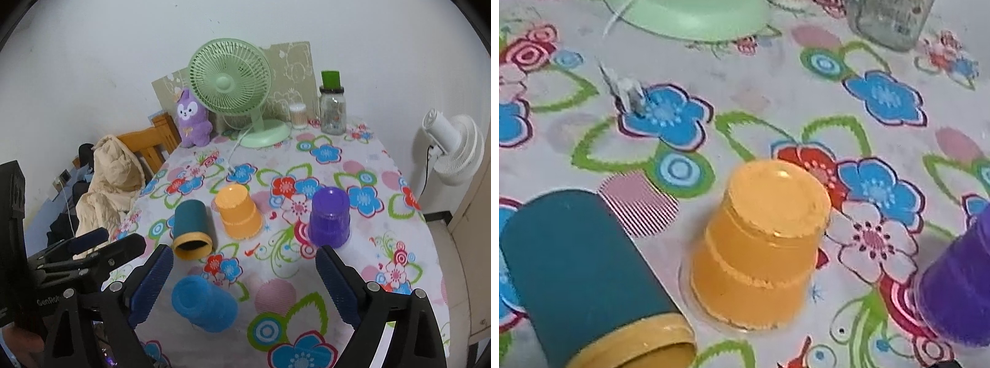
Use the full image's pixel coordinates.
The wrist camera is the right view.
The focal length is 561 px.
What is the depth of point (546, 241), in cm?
26.6
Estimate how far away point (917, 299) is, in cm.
34.1
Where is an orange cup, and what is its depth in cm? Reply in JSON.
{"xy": [761, 247], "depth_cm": 26.4}
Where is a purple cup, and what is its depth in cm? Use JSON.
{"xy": [986, 274], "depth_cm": 28.7}
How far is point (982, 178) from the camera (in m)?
0.453
